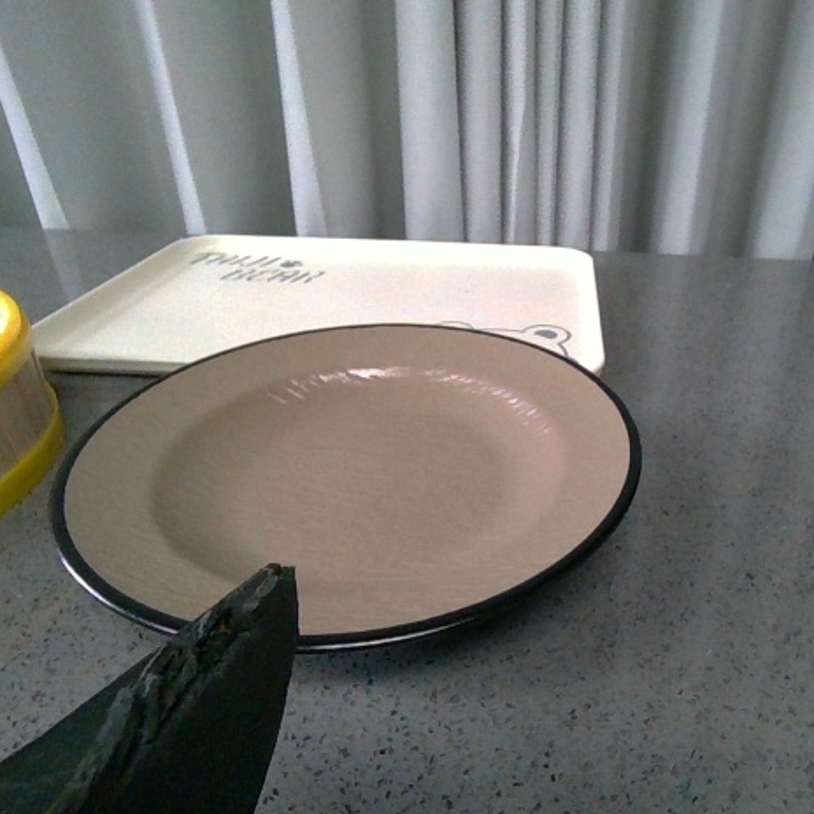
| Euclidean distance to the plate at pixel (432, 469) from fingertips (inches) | 8.7 |
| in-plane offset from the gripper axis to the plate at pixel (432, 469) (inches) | 1.7 left and 4.1 down |
